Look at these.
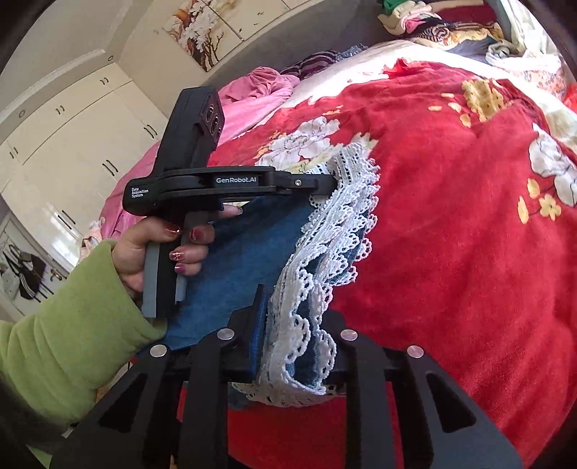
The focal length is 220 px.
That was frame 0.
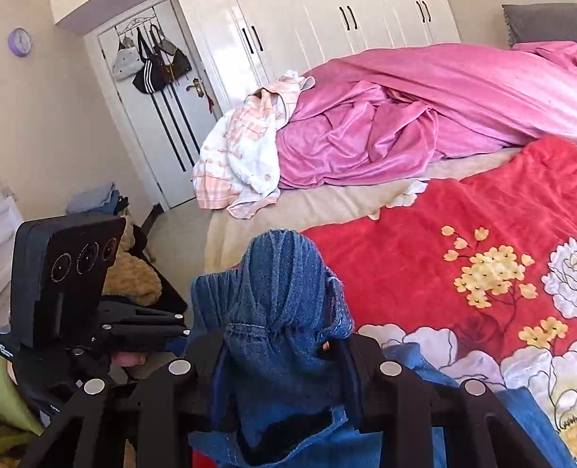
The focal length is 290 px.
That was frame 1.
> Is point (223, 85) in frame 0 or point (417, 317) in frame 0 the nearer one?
point (417, 317) in frame 0
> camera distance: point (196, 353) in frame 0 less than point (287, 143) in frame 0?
yes
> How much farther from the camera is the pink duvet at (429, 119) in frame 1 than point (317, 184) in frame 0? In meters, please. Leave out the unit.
0.365
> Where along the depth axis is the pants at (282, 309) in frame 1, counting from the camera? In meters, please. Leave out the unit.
0.092
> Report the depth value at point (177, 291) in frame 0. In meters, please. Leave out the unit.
0.187
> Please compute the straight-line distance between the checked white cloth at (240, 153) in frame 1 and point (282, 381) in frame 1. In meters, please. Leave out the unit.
0.628
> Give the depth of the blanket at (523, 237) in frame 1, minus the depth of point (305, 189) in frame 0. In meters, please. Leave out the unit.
0.077
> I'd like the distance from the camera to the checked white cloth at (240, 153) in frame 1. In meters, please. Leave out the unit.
0.658
